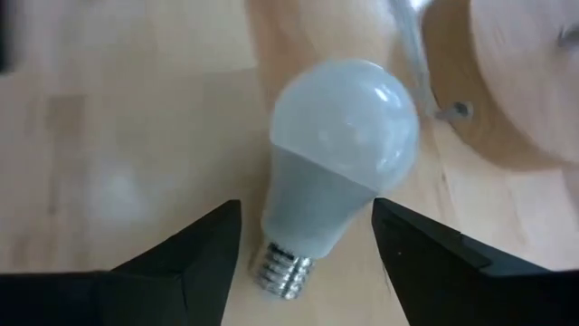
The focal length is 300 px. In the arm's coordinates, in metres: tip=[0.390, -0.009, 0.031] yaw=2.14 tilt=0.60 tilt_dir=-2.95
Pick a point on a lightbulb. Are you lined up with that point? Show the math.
Lightbulb: pixel (339, 149)
Going straight down, the gripper lands at: (312, 210)
Error right in the image ≈ 0.006 m
Error up in the image ≈ 0.021 m
Image right, in the arm's axes = (cos(yaw), sin(yaw)) = (cos(2.14), sin(2.14)) = (-0.539, 0.842)
Image up, in the arm's axes = (-sin(yaw), cos(yaw)) = (-0.842, -0.539)
Move = error right × image right + error up × image up = 0.006 × (-0.539, 0.842) + 0.021 × (-0.842, -0.539) = (-0.021, -0.006) m
Target = tip + move = (0.390, -0.009) + (-0.021, -0.006) = (0.369, -0.015) m
Length of the move = √((-0.021)² + (-0.006)²) = 0.022 m
Lined up (within 0.02 m)? 0.022 ≥ 0.02, so no
